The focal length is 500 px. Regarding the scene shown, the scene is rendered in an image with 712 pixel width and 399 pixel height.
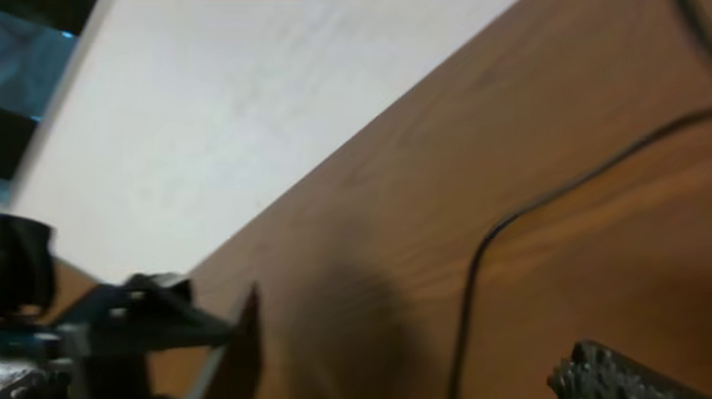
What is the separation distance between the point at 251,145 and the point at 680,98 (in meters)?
0.52

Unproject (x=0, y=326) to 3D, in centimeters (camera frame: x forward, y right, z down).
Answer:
(25.3, -19.8, 7.1)

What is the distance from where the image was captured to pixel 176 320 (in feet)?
0.87

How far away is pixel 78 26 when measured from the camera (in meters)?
0.66

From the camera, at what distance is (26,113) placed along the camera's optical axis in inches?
29.87

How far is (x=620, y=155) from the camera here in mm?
316

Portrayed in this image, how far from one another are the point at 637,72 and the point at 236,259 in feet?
1.61

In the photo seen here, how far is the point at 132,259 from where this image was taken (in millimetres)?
904

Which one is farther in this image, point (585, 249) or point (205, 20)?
point (205, 20)

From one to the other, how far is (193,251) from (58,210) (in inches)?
10.31

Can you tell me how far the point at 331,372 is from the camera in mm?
369

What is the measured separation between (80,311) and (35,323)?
0.03 meters

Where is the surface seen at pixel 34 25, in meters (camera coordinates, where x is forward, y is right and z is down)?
(0.669, -0.461, -0.252)

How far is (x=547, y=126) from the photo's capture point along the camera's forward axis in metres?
0.38

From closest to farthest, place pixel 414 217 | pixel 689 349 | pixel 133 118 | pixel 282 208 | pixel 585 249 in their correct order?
pixel 689 349, pixel 585 249, pixel 414 217, pixel 282 208, pixel 133 118

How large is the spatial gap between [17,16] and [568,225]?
0.76 metres

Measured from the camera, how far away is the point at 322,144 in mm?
685

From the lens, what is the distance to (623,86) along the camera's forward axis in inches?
13.91

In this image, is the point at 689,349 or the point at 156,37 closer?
the point at 689,349

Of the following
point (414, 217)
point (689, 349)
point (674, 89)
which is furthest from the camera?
point (414, 217)

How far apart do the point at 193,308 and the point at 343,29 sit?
0.40 metres

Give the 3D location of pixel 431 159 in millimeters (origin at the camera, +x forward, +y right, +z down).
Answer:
(467, 67, -36)

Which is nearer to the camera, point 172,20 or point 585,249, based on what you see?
point 585,249
